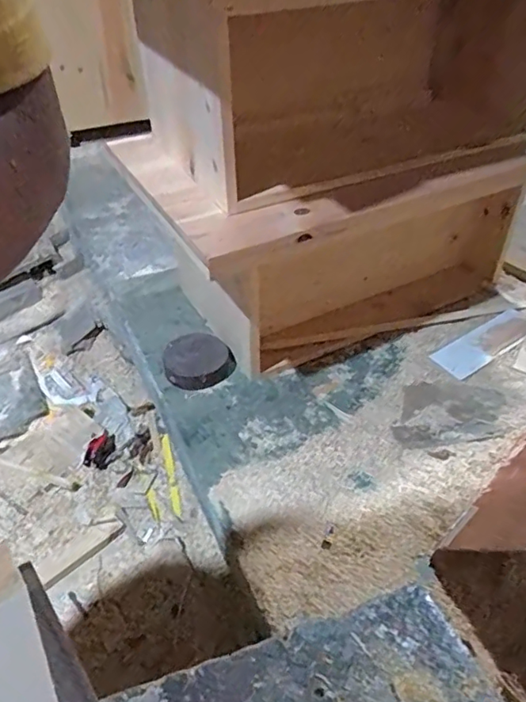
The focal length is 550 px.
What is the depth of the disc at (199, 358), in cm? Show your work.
Edges: (162, 361), (235, 361)
Actual span ≈ 16.1 cm
Span in pixels = 235 - 162 = 73 px
Depth = focal length · actual span / span in pixels = 550 · 16.1 / 73 = 121.3 cm
